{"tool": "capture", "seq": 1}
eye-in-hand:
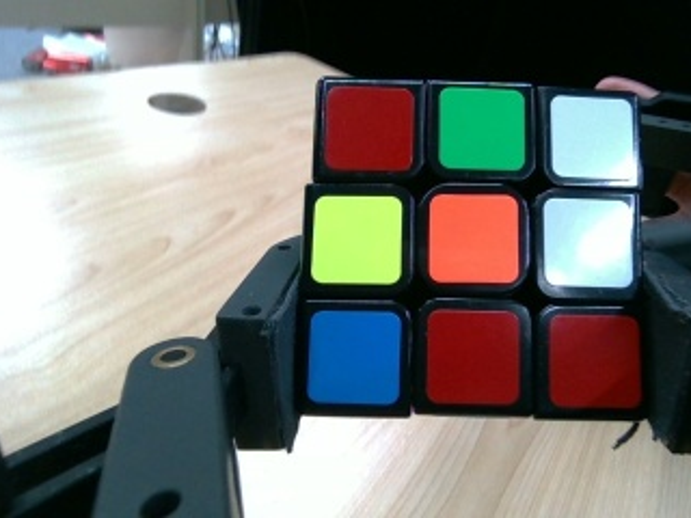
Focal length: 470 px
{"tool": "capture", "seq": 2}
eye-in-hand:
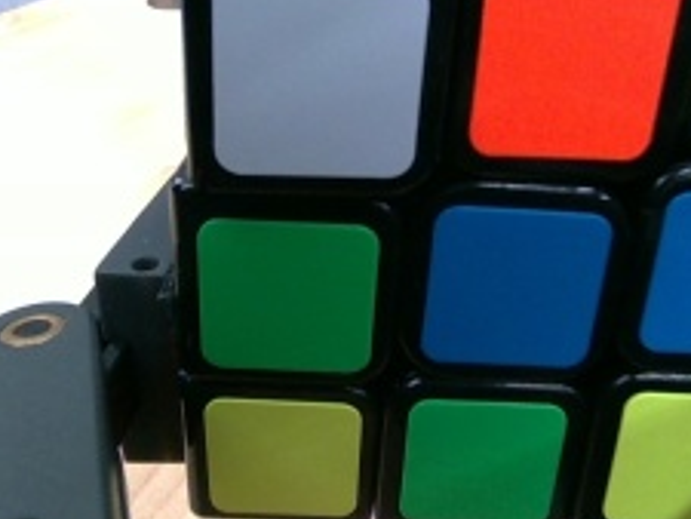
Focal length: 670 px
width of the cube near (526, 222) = 1.8 cm
